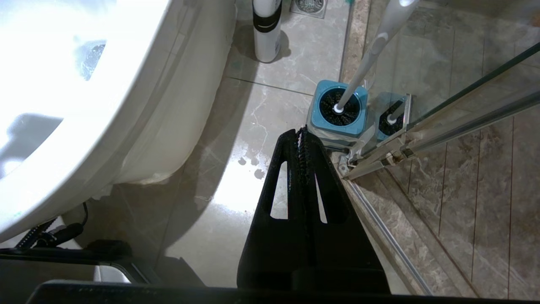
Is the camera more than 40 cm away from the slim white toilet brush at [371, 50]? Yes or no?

no

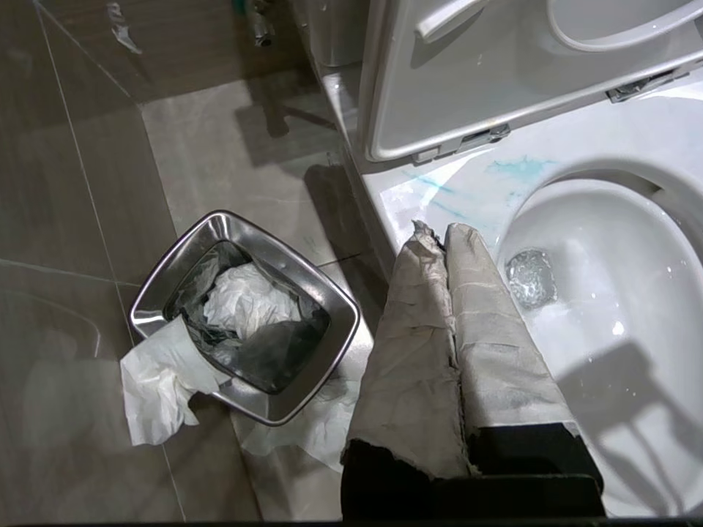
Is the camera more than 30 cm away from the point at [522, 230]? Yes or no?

yes

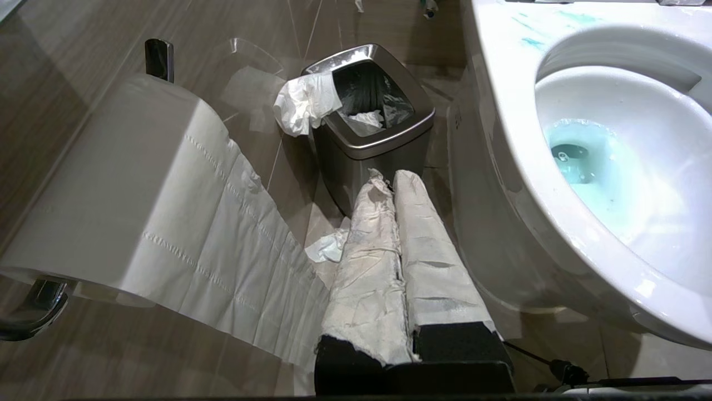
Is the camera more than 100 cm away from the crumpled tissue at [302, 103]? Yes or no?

no

